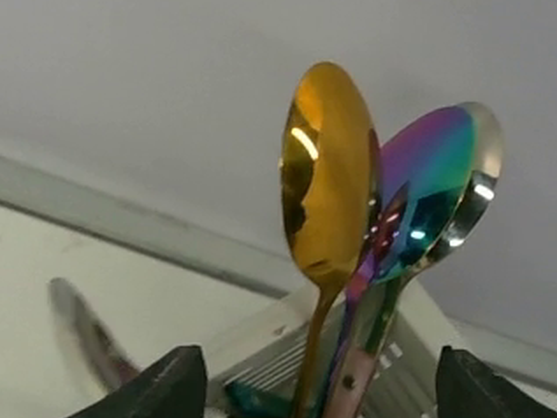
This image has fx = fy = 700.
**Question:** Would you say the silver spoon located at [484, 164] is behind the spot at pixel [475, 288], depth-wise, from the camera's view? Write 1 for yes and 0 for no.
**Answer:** 0

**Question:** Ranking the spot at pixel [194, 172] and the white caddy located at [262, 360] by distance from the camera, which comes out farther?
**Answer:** the spot at pixel [194, 172]

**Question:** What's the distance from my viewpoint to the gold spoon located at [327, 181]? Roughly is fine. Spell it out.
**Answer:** twenty-one centimetres

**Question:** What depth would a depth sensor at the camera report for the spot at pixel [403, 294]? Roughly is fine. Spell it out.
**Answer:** twenty-five centimetres

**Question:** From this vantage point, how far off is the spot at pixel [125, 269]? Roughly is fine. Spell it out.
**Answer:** thirty-seven centimetres

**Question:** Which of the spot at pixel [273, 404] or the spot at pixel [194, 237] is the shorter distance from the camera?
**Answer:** the spot at pixel [273, 404]

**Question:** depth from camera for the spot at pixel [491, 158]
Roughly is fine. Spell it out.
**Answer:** twenty-three centimetres

